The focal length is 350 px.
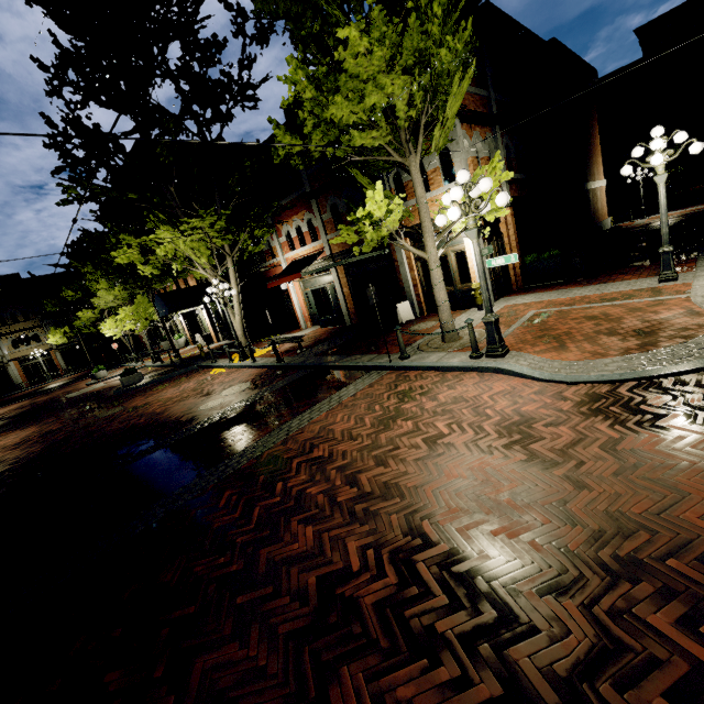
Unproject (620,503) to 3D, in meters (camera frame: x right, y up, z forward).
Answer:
(2.48, -1.39, 3.25)

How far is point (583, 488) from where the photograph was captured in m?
3.53

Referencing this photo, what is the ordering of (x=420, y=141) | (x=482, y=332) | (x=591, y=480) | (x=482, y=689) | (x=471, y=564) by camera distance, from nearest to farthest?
(x=482, y=689) → (x=471, y=564) → (x=591, y=480) → (x=420, y=141) → (x=482, y=332)

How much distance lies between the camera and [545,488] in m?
3.67

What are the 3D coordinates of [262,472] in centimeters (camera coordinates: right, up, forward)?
(-144, -193, 564)

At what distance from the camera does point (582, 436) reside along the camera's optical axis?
432 centimetres

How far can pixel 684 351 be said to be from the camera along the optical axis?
5531mm

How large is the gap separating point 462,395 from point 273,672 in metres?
4.78

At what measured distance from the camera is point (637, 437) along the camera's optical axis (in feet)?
13.3

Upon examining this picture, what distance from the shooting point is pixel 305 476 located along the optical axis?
5.16m

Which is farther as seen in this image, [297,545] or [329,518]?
[329,518]

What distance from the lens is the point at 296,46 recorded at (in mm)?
9117

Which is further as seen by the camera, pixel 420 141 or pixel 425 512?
pixel 420 141

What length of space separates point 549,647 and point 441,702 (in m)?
0.79

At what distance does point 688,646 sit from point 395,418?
169 inches

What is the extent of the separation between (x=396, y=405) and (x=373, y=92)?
20.5 feet

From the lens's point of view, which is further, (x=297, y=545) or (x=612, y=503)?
(x=297, y=545)

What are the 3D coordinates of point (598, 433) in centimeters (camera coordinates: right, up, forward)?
(300, -100, 428)

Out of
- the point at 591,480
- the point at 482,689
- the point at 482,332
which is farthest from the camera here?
the point at 482,332

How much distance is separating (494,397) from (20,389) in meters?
49.8

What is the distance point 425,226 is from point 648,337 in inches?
203

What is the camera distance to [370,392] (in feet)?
25.5

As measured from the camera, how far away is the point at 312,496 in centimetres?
464
